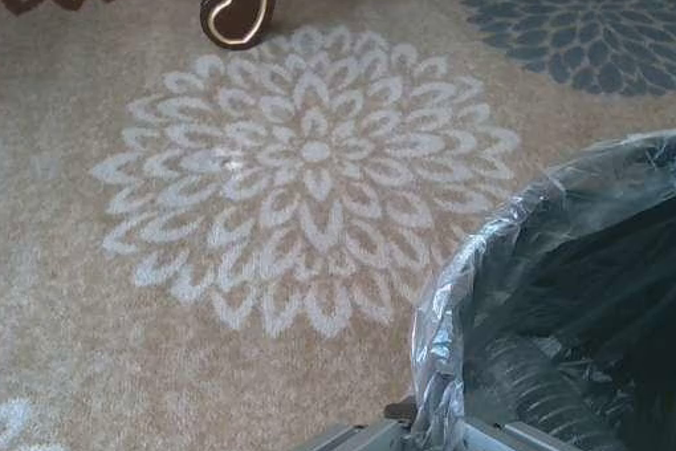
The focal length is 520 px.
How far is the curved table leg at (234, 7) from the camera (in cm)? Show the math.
True size ≈ 8.6 cm
Opposite edges: (200, 7), (273, 7)
Size in the image = 273 - 200 = 73 px
Depth = focal length · true size / size in the image = 520 · 8.6 / 73 = 61.3 cm
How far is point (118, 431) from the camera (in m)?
0.41
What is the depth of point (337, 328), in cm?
46.5
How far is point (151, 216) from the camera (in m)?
0.52
